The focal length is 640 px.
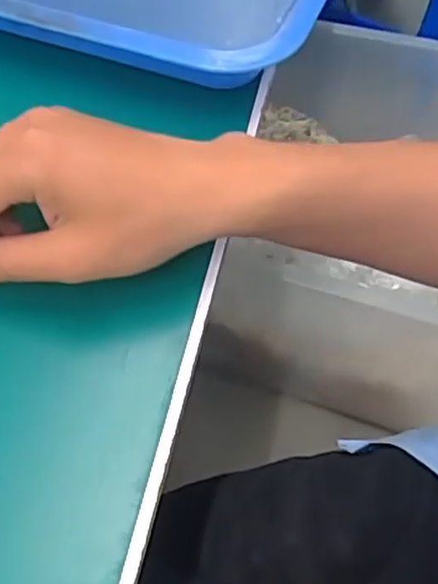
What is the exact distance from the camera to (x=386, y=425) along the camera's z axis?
3.504 ft

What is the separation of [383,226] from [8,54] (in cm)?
26.5

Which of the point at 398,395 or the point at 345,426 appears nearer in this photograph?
the point at 398,395

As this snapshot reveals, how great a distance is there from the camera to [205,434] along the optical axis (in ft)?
3.57

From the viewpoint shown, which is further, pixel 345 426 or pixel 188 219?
pixel 345 426

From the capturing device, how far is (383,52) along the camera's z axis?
38.34 inches

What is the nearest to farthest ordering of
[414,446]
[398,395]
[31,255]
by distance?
1. [31,255]
2. [414,446]
3. [398,395]

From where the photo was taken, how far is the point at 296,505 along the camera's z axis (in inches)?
17.20

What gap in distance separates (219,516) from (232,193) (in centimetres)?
24.3

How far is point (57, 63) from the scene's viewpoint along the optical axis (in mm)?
409

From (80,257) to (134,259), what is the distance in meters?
0.03

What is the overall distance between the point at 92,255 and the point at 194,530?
10.62 inches

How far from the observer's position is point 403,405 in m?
0.97

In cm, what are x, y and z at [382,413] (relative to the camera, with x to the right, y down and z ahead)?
(24.4, 18.6, 103.5)

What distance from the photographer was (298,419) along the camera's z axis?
1107 mm

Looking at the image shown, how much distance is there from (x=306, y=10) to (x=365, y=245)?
6.01 inches

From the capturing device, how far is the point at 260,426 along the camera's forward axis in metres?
1.10

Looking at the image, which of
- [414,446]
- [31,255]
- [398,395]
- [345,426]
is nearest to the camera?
[31,255]

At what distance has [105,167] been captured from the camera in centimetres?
27.1

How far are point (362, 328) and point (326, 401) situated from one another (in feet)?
0.97

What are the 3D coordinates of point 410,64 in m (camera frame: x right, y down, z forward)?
(0.274, -0.332, 0.988)

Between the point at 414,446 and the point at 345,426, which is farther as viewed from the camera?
the point at 345,426

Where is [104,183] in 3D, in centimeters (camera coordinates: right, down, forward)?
(-4.9, -4.6, 26.8)
